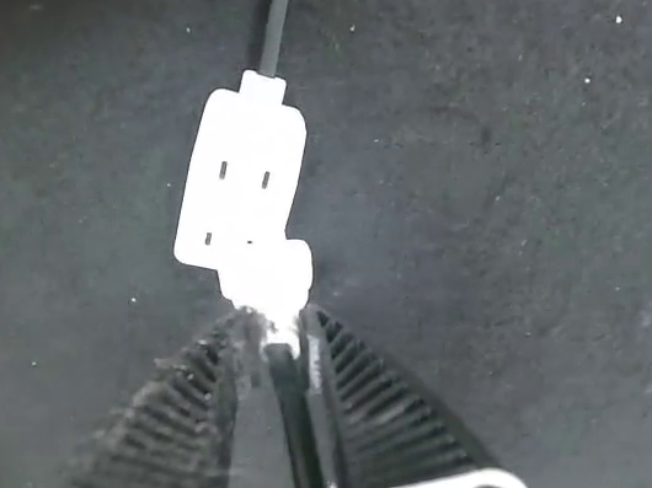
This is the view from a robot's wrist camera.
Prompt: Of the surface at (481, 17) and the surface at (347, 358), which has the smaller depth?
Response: surface at (347, 358)

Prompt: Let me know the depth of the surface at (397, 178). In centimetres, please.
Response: 17.8

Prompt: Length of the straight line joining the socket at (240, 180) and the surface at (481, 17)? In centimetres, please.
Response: 8.3

